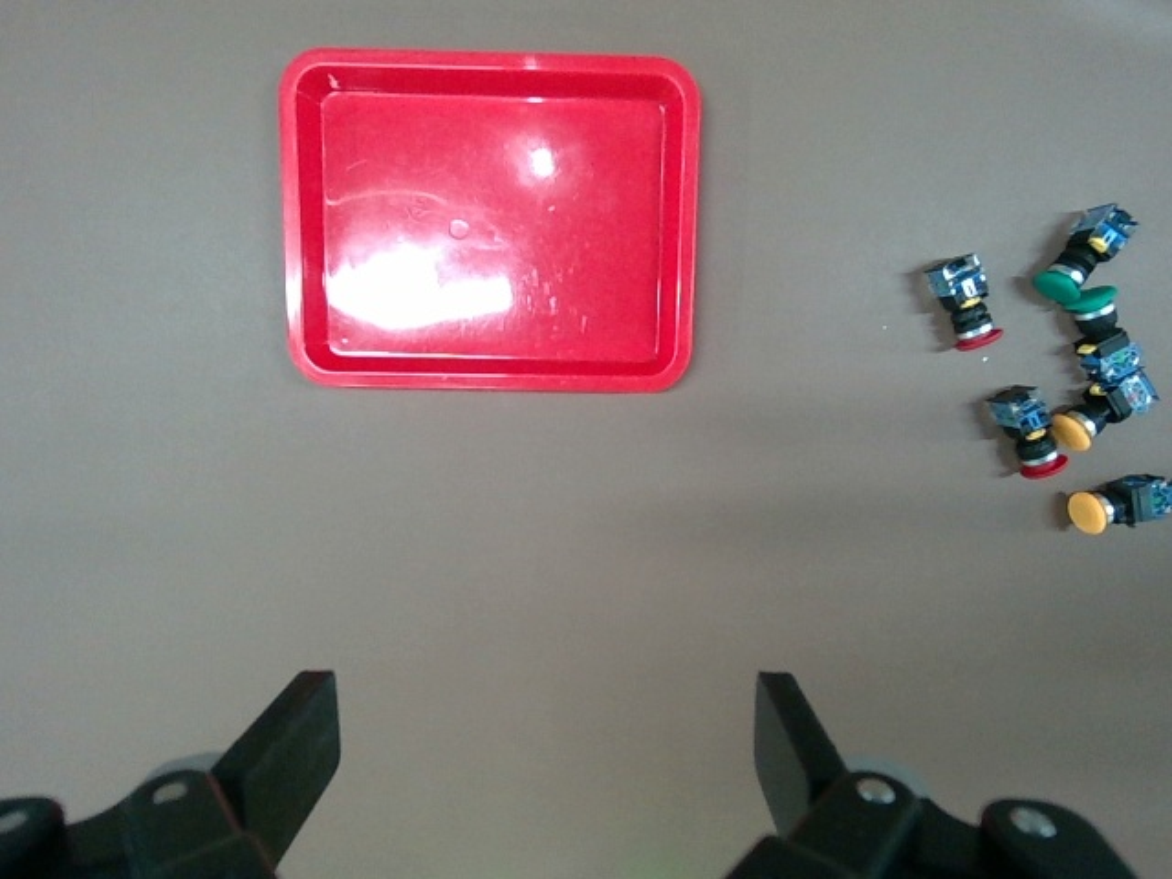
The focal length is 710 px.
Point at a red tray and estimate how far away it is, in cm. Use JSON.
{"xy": [489, 209], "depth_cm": 59.7}
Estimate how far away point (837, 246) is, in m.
0.611
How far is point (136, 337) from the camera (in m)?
0.608
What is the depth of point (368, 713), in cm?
66.4
